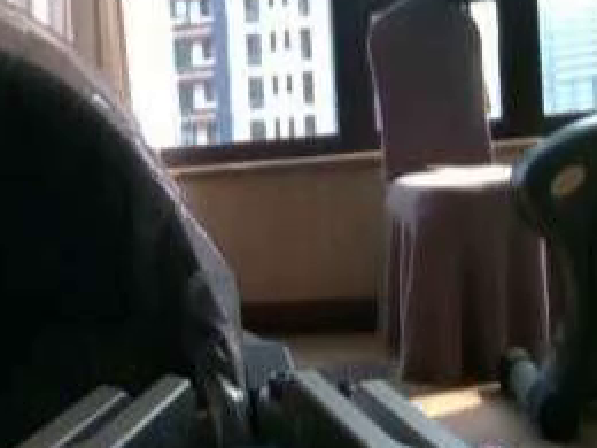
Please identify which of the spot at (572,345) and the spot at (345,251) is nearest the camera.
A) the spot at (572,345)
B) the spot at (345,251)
A
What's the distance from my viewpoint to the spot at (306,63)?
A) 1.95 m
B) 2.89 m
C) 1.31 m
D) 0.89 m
B
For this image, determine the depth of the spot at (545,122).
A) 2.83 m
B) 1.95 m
A
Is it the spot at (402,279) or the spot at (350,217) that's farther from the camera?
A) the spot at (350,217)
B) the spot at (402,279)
A
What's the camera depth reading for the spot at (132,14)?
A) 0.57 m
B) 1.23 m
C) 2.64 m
C
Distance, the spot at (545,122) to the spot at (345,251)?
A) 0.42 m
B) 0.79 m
B
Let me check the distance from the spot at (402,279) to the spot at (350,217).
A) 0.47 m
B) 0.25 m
A
